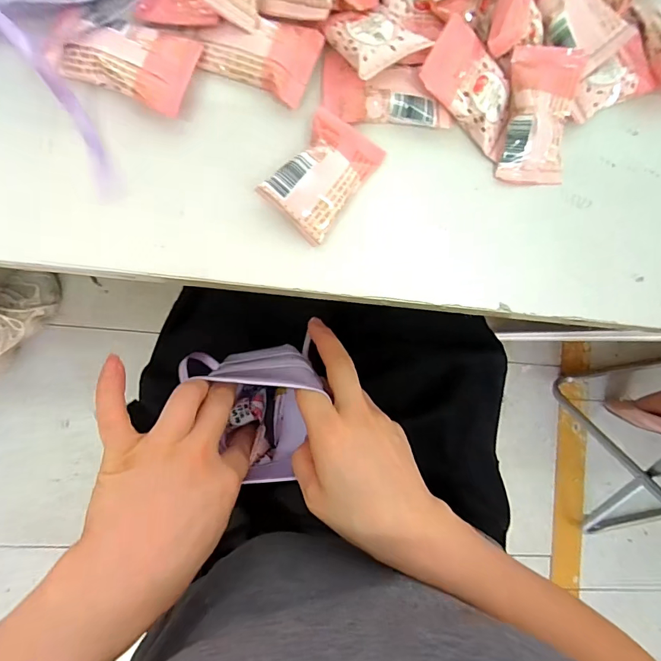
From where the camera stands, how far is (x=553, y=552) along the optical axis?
39.42 inches

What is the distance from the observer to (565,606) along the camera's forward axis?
28.2 cm

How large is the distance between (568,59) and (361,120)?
0.375ft

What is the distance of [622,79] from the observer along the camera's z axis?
245 millimetres

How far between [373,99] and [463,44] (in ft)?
0.178

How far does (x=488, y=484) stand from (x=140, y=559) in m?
0.340

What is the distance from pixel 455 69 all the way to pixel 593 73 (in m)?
0.087

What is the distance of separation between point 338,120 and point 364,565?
262mm

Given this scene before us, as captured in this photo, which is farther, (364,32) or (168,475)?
(168,475)

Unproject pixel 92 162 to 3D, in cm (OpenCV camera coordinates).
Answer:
(-12.3, -8.7, 21.9)

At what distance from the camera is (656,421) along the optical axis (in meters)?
0.910

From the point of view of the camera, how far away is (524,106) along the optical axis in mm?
230

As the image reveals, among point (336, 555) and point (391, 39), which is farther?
point (336, 555)

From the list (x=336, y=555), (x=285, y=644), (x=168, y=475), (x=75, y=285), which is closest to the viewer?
(x=285, y=644)

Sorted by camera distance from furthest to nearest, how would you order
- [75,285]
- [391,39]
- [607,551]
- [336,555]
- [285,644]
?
[607,551] > [75,285] > [336,555] > [391,39] > [285,644]

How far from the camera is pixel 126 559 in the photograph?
215mm

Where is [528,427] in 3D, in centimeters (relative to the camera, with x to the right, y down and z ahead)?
(47.4, 23.3, 101.5)

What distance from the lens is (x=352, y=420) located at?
0.265 meters

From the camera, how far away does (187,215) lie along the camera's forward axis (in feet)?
0.731

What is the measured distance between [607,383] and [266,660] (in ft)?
3.582

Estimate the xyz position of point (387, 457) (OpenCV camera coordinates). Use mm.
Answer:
(35, 78, 261)

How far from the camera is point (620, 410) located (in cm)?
99.5
